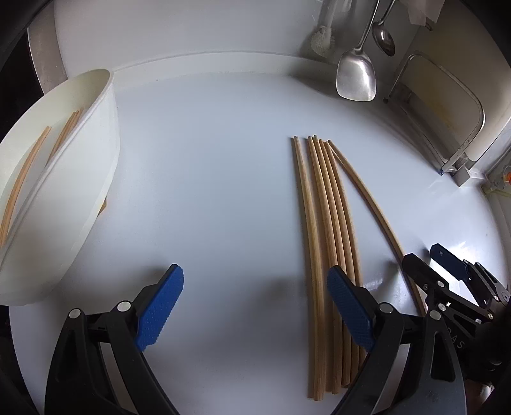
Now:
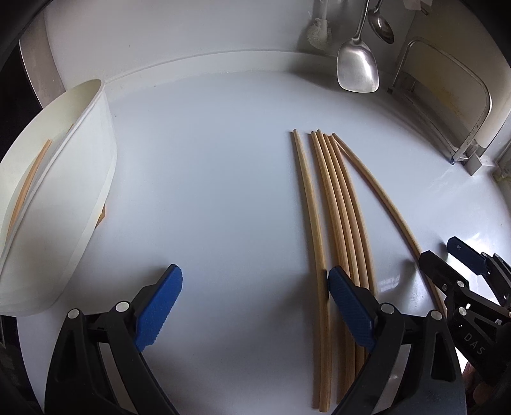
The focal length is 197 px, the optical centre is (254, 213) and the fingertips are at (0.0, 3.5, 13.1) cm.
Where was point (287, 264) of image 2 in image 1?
[284, 264]
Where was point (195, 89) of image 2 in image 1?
[198, 87]
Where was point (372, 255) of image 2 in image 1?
[359, 256]
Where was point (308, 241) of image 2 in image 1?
[304, 242]
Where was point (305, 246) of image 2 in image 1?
[301, 247]
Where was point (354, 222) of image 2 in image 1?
[345, 226]
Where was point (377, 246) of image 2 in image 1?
[364, 248]
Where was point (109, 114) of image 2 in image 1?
[115, 106]
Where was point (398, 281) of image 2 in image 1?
[382, 280]
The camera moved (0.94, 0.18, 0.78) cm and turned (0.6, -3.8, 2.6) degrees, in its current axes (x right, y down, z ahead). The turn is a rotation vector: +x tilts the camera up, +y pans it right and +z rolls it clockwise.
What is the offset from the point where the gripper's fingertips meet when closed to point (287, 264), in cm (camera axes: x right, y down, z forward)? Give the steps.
In image 1: (284, 264)
Lens distortion: small
Without the rotation = (284, 264) rotated by (-0.6, 3.8, -2.6) degrees = (300, 265)
Parallax in x = 300 - 287 = 13 px
Pixels from centre = 300 - 254 = 46 px
Depth = (focal length * move right - pixels from centre * move ahead) / parallax = (197 * 0.94 - 46 * 0.78) / 13 = (185.18 - 35.88) / 13 = 149.3 / 13 = 11.5 cm
Right of the camera = (x - centre x) * depth / focal length = (287 - 254) * 11.5 / 197 = 1.9 cm
Down from the camera = (y - centre y) * depth / focal length = (264 - 213) * 11.5 / 197 = 3.0 cm
From the fingertips = (right, down, depth) - fingertips = (1.9, 3.0, 11.5) - (0.0, 3.5, 13.1) = (1.9, -0.5, -1.6) cm
Between the fingers? yes
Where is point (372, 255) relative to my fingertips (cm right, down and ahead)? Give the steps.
In image 1: (359, 256)
Lens distortion: too large to triangulate
Depth: about 12.5 cm
Right of the camera: about 8.8 cm
Down from the camera: about 3.2 cm
From the fingertips = (right, down, depth) - fingertips = (8.8, 3.2, 12.5) - (0.0, 3.5, 13.1) = (8.8, -0.3, -0.6) cm
Between the fingers? no
